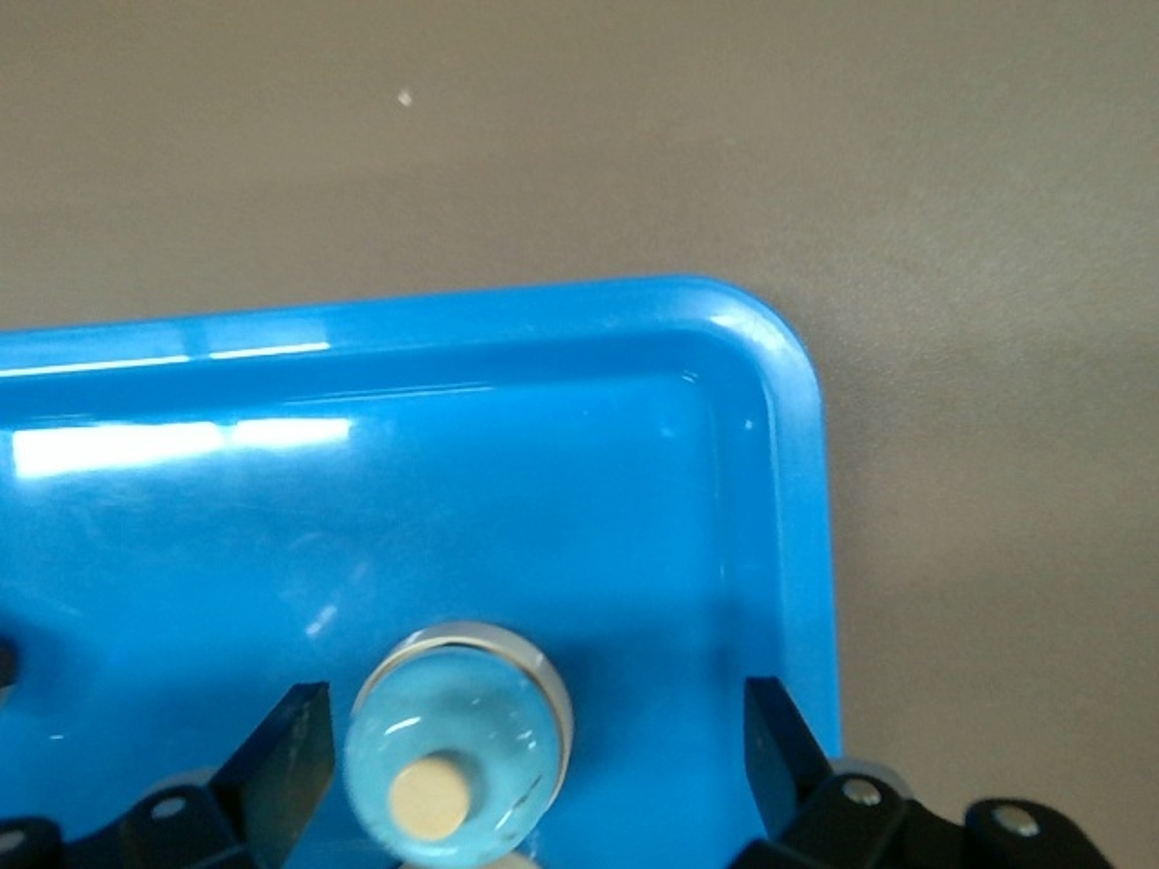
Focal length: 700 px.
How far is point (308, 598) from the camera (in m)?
0.218
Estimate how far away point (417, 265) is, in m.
0.213
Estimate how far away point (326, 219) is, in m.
0.214
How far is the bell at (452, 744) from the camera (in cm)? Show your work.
Real size ≈ 6.1 cm
Edge pixels: (350, 724), (566, 767)
Apparent size = √((566 − 350)² + (767 − 724)²) = 220 px
Depth = focal length × real size ÷ apparent size = 700 × 6.1 ÷ 220 = 19.4 cm
